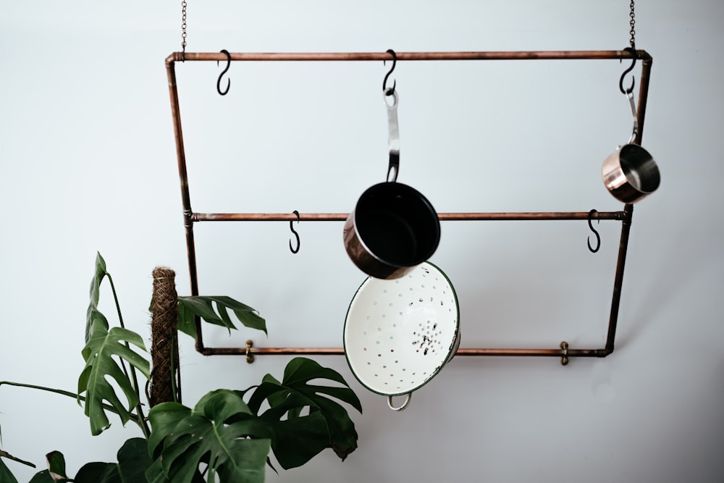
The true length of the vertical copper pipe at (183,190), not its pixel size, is 0.56 meters.
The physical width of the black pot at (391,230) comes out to 0.16 meters.
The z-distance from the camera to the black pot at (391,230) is 1.65 meters.
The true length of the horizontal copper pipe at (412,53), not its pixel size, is 0.86 meters.
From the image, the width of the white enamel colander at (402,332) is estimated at 0.27 meters.
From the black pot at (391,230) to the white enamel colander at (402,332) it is 0.32 meters.
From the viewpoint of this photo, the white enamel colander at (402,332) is 1.89 meters away.
